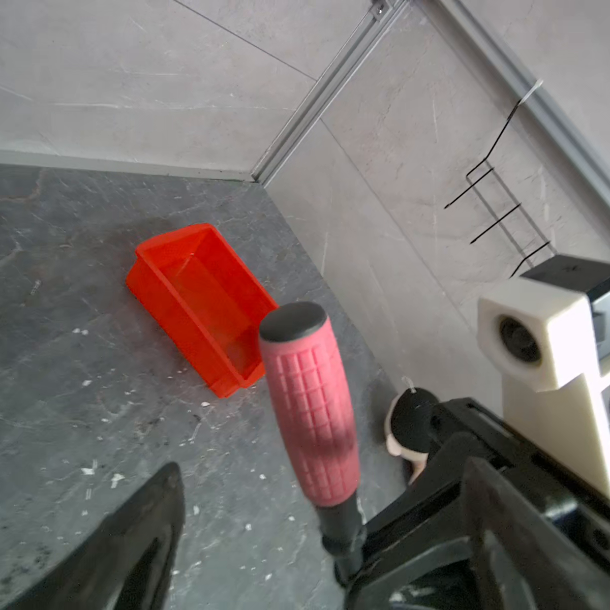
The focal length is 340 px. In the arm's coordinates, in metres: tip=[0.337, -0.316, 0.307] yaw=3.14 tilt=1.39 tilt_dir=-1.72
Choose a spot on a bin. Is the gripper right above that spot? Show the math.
Bin: at (175, 311)
Spot straight below the gripper: below the picture
Offset right in the picture ≈ -0.020 m
Offset up in the picture ≈ 0.247 m
Picture right, in the arm's axes = (cos(yaw), sin(yaw)) = (cos(3.14), sin(3.14)) = (-1.000, 0.002)
Picture up, in the arm's axes = (-sin(yaw), cos(yaw)) = (-0.002, -1.000)
Move = offset right × picture right + offset up × picture up = -0.020 × (-1.000, 0.002) + 0.247 × (-0.002, -1.000) = (0.020, -0.247) m
Goal = tip + move = (0.337, -0.316) + (0.020, -0.247) = (0.357, -0.563) m
Distance to move = √(0.020² + (-0.247)²) = 0.248 m
Lined up (within 0.02 m)? 0.248 ≥ 0.02, so no
